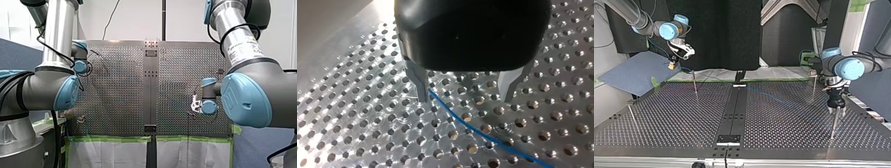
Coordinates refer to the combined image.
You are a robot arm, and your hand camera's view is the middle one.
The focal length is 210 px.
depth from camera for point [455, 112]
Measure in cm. About 19.1 cm.
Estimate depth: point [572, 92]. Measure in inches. About 7.0 in.
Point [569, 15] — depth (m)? About 0.222 m.
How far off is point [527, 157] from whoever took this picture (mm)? About 159 mm.
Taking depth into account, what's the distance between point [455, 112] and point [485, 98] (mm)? About 29 mm.
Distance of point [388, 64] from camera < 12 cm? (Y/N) N.
